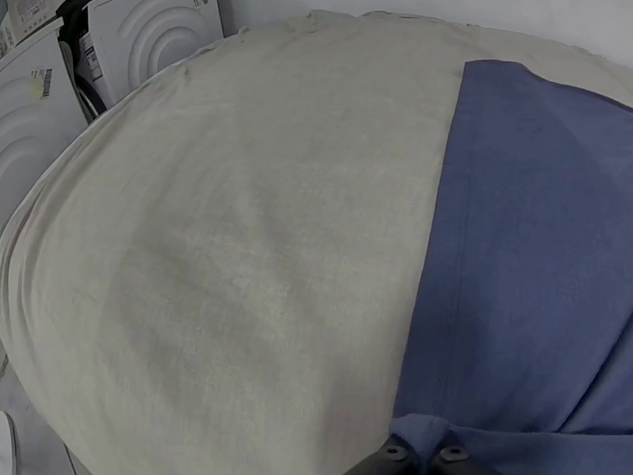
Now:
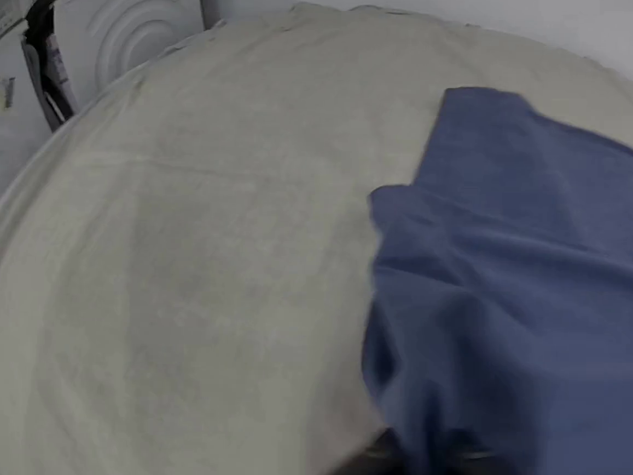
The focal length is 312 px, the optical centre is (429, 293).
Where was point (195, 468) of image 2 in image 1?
[320, 249]
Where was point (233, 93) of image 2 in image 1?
[293, 70]
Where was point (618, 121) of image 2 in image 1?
[600, 86]
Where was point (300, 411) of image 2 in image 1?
[407, 208]
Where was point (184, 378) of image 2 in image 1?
[309, 202]
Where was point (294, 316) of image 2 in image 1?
[393, 166]
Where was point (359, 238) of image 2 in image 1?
[428, 133]
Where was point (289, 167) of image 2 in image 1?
[365, 103]
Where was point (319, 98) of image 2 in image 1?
[370, 70]
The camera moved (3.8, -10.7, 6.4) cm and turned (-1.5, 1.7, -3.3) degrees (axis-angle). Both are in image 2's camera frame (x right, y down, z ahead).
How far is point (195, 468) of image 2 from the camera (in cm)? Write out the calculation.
Match in image 1: (320, 249)
Lens distortion: too large to triangulate
Depth ≈ 9.6 cm
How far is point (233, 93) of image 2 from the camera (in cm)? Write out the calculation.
Match in image 1: (293, 70)
Lens distortion: too large to triangulate
Depth ≈ 25.6 cm
